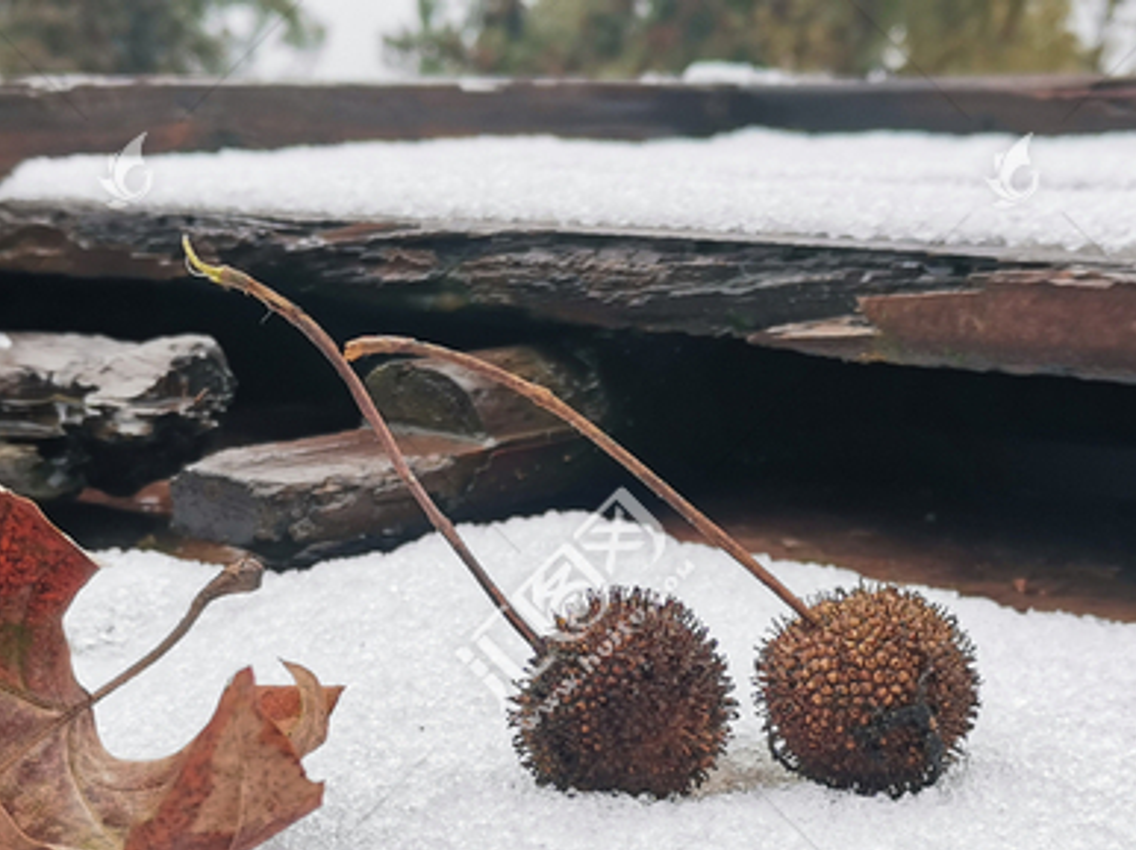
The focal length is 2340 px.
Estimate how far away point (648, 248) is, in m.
0.426
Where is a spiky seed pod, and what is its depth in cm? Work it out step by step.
Position in the image: (869, 692)
Opposite edges: (760, 695), (975, 689)
Apparent span = √((975 − 760)² + (695 − 689)²) = 215 px
Physical span ≈ 2.7 cm
Distance from the camera = focal length × physical span ÷ apparent span = 2340 × 2.7 ÷ 215 = 29.4 cm
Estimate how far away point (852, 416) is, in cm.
51.4
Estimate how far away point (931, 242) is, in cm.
40.2
